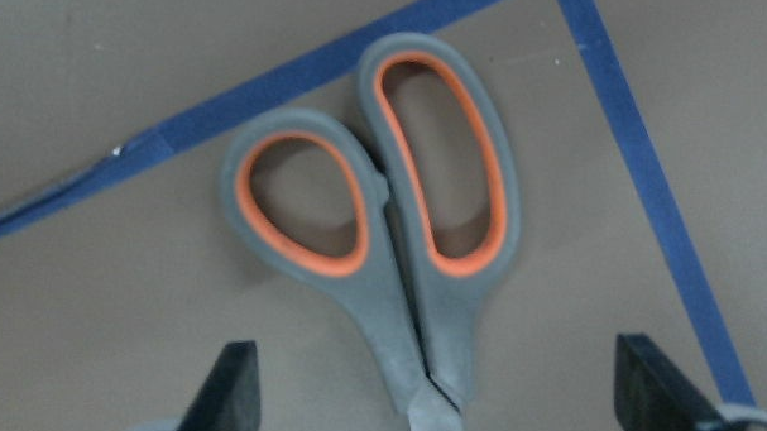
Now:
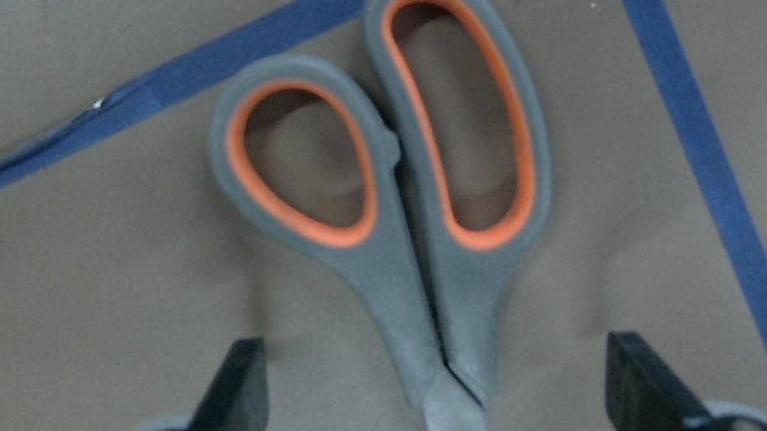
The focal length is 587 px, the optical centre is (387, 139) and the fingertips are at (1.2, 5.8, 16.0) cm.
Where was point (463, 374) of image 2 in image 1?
[443, 384]
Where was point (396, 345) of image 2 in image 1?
[384, 361]
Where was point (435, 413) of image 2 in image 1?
[418, 419]
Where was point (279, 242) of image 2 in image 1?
[282, 273]
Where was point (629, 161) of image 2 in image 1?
[588, 195]
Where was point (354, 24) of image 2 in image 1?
[348, 79]
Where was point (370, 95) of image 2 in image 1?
[363, 143]
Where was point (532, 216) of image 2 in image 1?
[504, 247]
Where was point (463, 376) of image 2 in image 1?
[443, 385]
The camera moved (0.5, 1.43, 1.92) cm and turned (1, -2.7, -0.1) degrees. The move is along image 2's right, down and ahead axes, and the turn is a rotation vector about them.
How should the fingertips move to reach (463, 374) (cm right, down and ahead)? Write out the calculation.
In image 1: (443, 384)
Lens distortion: small
Corrected for the turn = (443, 384) rotated by (-1, 2.7, 0.1) degrees = (471, 398)
Disparity in y = 398 - 374 = 24 px
Pixels from centre = 398 - 139 = 259 px
Depth = (focal length * move down - pixels from centre * move ahead) / disparity = (587 * 1.43 - 259 * 1.92) / 24 = (839.41 - 497.28) / 24 = 342.13 / 24 = 14.3 cm
Right of the camera = (x - centre x) * depth / focal length = (463 - 387) * 14.3 / 587 = 1.9 cm
Down from the camera = (y - centre y) * depth / focal length = (374 - 139) * 14.3 / 587 = 5.7 cm
Offset = (right, down, depth) - fingertips = (1.9, 5.7, 14.3) - (1.2, 5.8, 16.0) = (0.7, -0.1, -1.7) cm
Between the fingers? yes
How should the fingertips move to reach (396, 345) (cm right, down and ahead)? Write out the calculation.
In image 1: (384, 361)
Lens distortion: small
Corrected for the turn = (384, 361) rotated by (-1, 2.7, 0.1) degrees = (411, 373)
Disparity in y = 373 - 345 = 28 px
Pixels from centre = 373 - 139 = 234 px
Depth = (focal length * move down - pixels from centre * move ahead) / disparity = (587 * 1.43 - 234 * 1.92) / 28 = (839.41 - 449.28) / 28 = 390.13 / 28 = 13.9 cm
Right of the camera = (x - centre x) * depth / focal length = (396 - 387) * 13.9 / 587 = 0.2 cm
Down from the camera = (y - centre y) * depth / focal length = (345 - 139) * 13.9 / 587 = 4.9 cm
Offset = (right, down, depth) - fingertips = (0.2, 4.9, 13.9) - (1.2, 5.8, 16.0) = (-1.0, -0.9, -2.1) cm
Between the fingers? maybe
